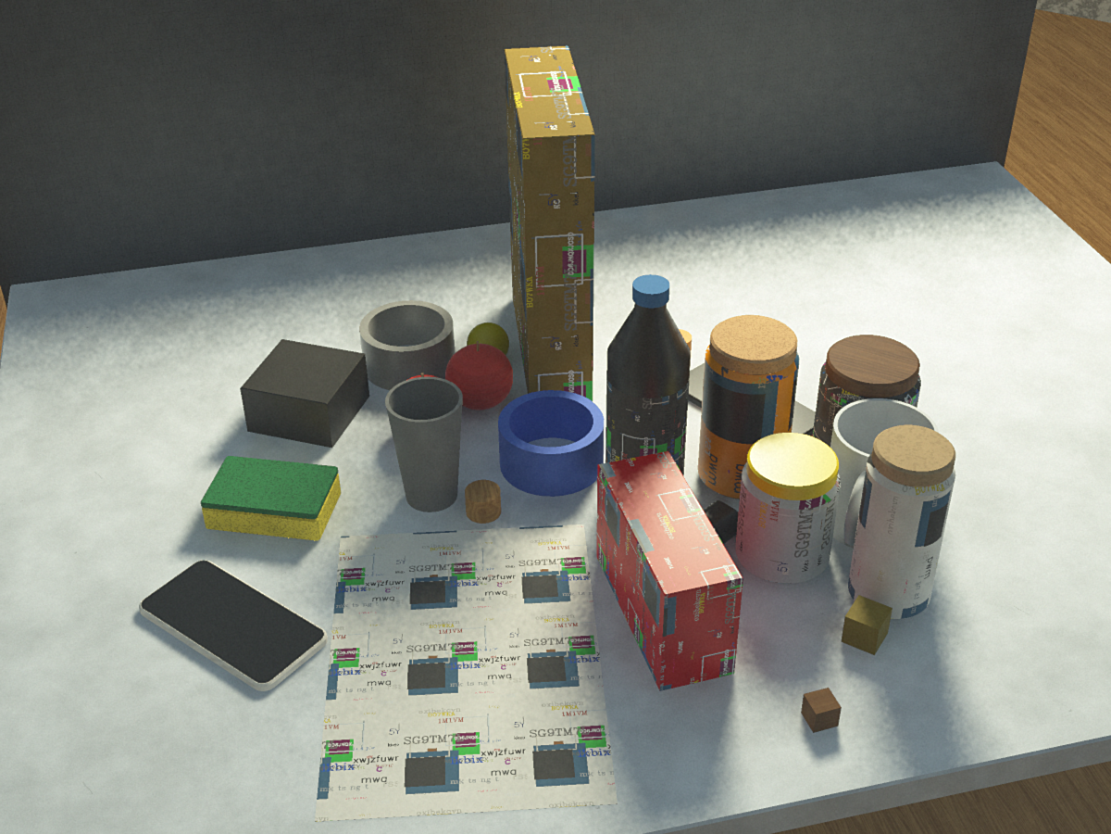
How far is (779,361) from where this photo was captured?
115.2 cm

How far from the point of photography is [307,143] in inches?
60.28

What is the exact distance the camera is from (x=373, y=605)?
3.725ft

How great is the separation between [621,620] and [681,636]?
3.91 inches

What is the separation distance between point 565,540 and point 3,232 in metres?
0.745

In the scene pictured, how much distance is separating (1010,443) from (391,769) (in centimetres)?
65.8

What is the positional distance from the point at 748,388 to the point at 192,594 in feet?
1.594

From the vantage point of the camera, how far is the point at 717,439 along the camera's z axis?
3.952 feet

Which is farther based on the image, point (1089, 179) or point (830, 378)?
point (1089, 179)

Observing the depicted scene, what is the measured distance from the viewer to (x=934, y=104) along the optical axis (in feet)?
5.552

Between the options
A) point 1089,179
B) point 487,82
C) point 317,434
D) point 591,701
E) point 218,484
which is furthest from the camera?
point 1089,179

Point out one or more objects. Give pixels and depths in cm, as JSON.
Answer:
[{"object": "cup", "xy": [427, 439], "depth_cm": 117.1}, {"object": "sponge", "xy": [271, 498], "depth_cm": 119.8}]

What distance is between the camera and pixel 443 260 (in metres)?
1.579

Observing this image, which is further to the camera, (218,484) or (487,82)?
(487,82)

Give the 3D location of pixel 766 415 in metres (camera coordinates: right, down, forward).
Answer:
(0.177, -0.001, 1.177)

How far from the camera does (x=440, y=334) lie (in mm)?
1370

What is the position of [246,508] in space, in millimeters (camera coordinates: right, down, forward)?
(-262, 78, 1188)

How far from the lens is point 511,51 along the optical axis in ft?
4.391
